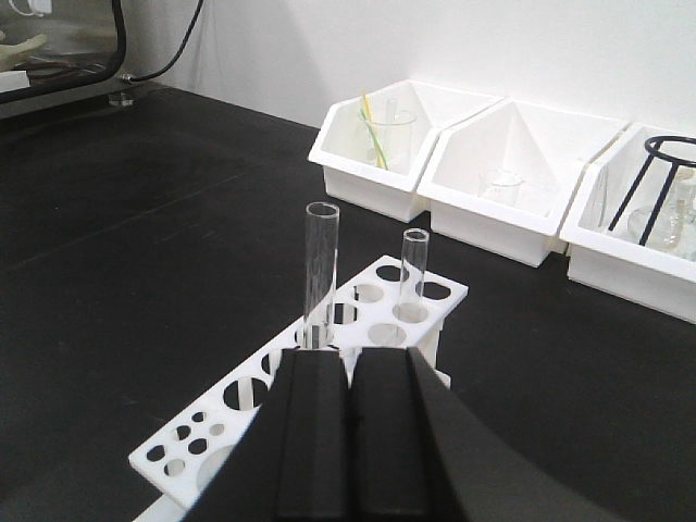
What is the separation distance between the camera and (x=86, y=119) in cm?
101.8

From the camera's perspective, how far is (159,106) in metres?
1.10

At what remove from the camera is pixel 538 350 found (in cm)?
49.1

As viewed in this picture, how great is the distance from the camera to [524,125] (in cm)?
73.7

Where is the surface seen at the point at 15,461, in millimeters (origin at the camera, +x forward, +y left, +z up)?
(366, 223, -147)

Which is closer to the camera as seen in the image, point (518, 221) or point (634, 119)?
point (518, 221)

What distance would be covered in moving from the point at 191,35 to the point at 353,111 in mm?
525

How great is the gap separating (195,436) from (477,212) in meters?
0.38

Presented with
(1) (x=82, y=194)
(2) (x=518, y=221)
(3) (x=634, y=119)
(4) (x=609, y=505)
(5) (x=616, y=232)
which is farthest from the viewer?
(1) (x=82, y=194)

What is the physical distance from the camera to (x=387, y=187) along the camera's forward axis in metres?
0.63

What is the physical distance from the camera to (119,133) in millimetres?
963

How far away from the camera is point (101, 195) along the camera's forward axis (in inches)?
29.23

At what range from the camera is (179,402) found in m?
0.42

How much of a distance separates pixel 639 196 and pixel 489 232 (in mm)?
182

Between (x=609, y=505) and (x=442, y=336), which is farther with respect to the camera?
(x=442, y=336)

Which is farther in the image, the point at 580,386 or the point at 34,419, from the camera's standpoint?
the point at 580,386

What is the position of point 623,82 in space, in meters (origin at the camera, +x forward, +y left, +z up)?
(0.650, -0.329, 0.193)

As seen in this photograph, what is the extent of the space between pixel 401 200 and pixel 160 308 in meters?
0.29

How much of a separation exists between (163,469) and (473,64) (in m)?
0.66

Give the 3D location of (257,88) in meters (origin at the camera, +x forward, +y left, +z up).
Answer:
(1.020, 0.170, 0.293)

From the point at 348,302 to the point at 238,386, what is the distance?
8.2 cm

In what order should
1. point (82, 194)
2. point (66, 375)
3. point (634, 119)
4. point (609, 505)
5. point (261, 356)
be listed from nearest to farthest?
point (261, 356)
point (609, 505)
point (66, 375)
point (634, 119)
point (82, 194)

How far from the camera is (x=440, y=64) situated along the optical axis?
78.3 centimetres
